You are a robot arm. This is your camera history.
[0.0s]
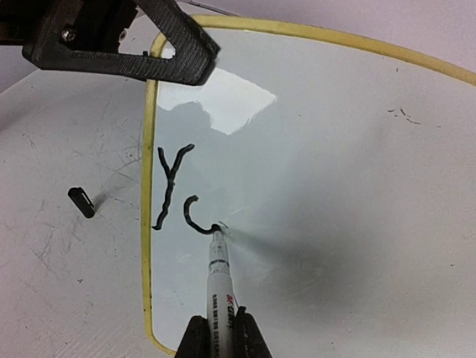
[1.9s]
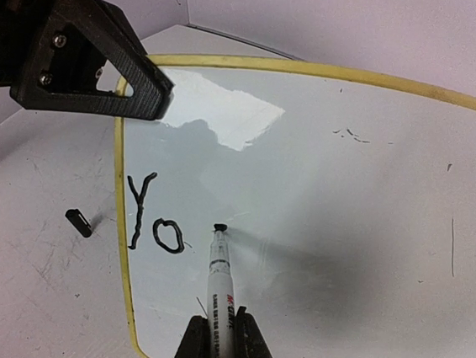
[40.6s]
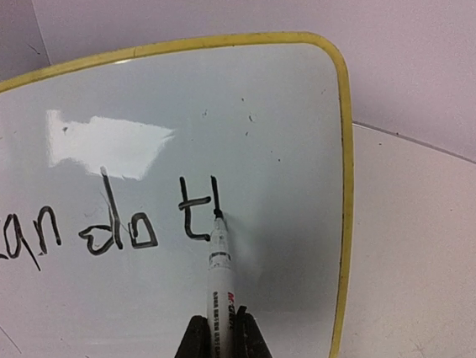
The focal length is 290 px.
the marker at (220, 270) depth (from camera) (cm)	10.3
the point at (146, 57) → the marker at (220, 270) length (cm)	9.2
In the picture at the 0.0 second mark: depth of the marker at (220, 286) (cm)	9.8
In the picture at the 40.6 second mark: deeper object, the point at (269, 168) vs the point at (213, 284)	point at (269, 168)
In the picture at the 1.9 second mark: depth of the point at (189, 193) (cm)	13.0
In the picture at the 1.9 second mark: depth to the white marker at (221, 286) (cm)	9.8
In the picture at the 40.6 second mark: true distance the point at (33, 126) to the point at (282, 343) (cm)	17.7
